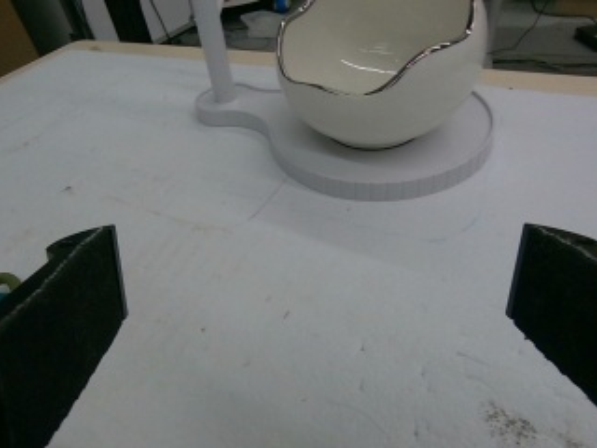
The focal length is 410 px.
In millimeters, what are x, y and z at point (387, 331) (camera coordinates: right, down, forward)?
(43, 53, 202)

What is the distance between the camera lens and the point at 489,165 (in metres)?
0.288

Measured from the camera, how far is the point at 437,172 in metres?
0.266

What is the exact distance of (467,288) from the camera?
0.710 ft

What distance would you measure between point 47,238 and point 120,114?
17.8 cm

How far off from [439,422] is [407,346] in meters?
0.036

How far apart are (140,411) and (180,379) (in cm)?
2.2

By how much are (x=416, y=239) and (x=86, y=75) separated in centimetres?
46.6

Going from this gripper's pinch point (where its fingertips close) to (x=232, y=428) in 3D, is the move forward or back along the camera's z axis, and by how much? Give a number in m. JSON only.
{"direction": "forward", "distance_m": 0.062}

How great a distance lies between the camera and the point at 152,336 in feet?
0.691

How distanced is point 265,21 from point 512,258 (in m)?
2.845

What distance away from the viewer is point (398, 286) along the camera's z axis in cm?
22.1

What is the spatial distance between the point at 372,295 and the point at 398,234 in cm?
4.9

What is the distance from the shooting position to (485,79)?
39.0 centimetres

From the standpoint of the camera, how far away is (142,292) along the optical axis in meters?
0.233

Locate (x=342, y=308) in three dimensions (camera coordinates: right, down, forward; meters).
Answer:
(0.022, 0.044, 0.214)

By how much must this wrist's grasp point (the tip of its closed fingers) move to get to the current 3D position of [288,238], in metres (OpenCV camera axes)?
(-0.008, 0.002, 0.142)

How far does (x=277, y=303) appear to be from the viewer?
0.721 ft

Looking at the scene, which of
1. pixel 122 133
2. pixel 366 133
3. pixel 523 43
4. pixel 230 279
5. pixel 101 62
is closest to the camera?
pixel 230 279

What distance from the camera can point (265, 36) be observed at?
2.492m

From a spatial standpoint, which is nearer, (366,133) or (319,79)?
(366,133)

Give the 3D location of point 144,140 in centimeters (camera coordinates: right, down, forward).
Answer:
(-14.1, -7.6, 36.1)

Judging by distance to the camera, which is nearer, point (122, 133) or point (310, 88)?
point (310, 88)

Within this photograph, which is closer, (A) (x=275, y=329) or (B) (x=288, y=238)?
(A) (x=275, y=329)

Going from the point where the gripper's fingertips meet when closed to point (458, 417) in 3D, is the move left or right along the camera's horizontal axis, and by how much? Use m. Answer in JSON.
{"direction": "right", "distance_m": 0.064}

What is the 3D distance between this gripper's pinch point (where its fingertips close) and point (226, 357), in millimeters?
111

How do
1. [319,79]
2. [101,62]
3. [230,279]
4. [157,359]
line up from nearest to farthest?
[157,359] < [230,279] < [319,79] < [101,62]
